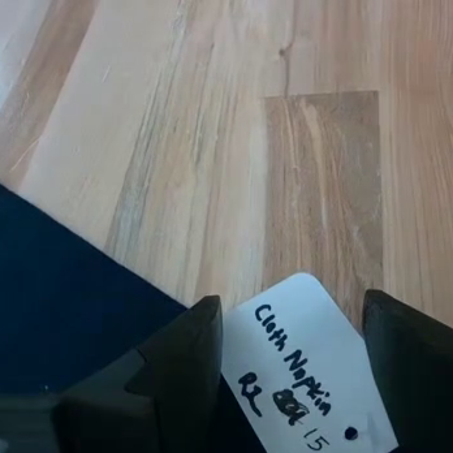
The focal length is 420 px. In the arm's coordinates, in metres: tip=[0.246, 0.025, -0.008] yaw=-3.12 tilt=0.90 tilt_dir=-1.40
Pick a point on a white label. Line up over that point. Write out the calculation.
White label: at (306, 371)
Where the gripper would land: (291, 316)
Offset right in the picture ≈ 0.003 m
Offset up in the picture ≈ -0.015 m
Picture right, in the arm's axes = (cos(yaw), sin(yaw)) = (cos(-3.12), sin(-3.12)) = (-1.000, -0.022)
Picture up, in the arm's axes = (-sin(yaw), cos(yaw)) = (0.022, -1.000)
Move = offset right × picture right + offset up × picture up = 0.003 × (-1.000, -0.022) + (-0.015) × (0.022, -1.000) = (-0.003, 0.015) m
New position = tip + move = (0.246, 0.025) + (-0.003, 0.015) = (0.243, 0.040) m
Length of the move = √((-0.003)² + 0.015²) = 0.015 m
Already lined up (within 0.02 m)? 0.015 < 0.02, so yes
